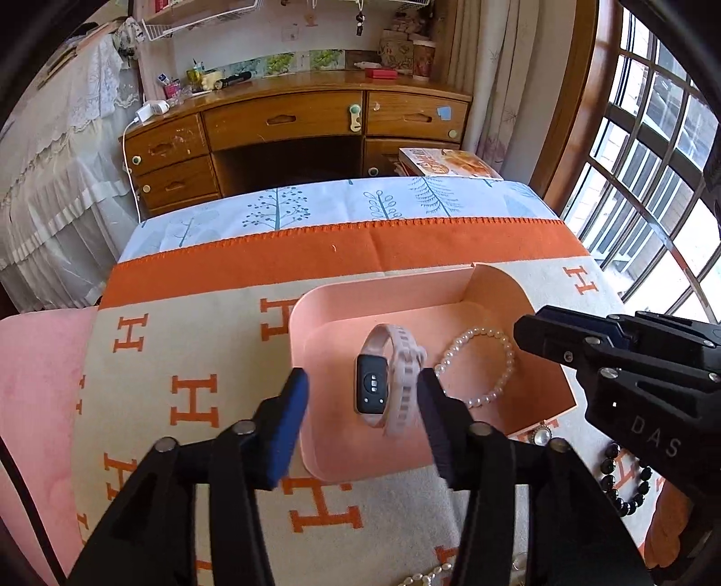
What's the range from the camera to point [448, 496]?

15.0 cm

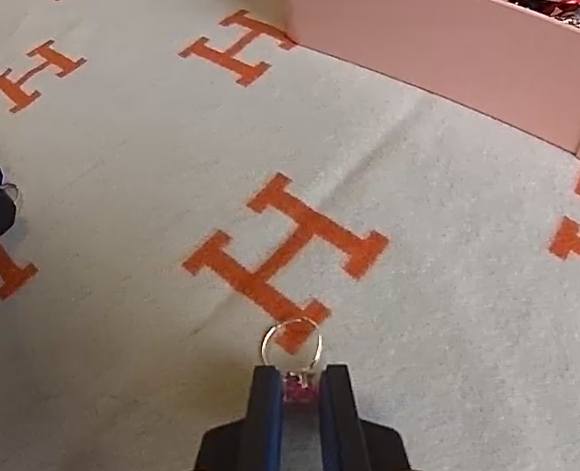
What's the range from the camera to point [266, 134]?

19.0 cm

